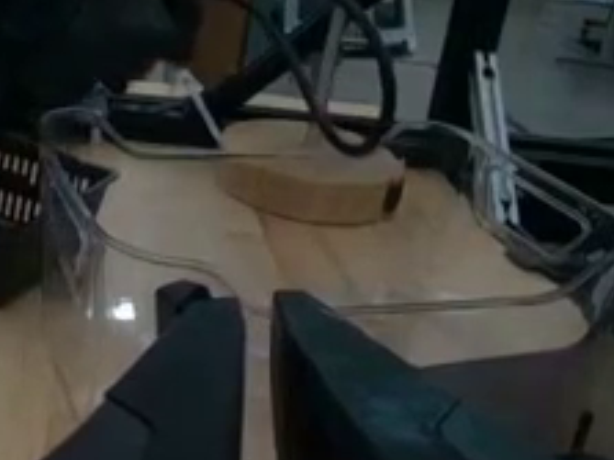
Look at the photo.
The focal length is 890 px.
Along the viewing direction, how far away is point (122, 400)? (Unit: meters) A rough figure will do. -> 0.07 meters
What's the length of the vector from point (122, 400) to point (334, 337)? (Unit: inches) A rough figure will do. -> 1 inch
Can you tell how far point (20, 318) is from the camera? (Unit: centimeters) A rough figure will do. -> 45 centimeters
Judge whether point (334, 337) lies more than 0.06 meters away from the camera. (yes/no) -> yes
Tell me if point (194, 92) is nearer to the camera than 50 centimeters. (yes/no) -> no
